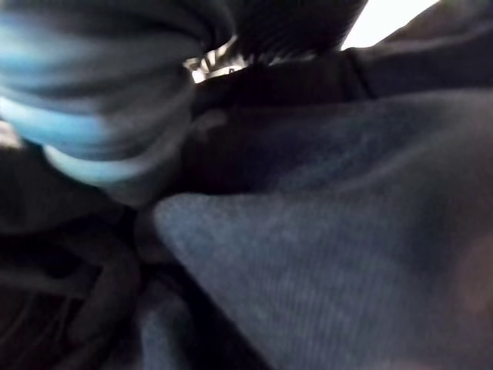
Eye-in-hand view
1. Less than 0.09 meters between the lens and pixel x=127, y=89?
Yes
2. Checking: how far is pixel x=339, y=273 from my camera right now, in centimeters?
6.1 centimeters
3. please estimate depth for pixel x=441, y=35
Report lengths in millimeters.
82 millimeters
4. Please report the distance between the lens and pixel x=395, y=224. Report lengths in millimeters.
59 millimeters
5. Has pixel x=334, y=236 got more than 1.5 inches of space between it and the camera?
Yes
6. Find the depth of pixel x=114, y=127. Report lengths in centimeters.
6.5 centimeters
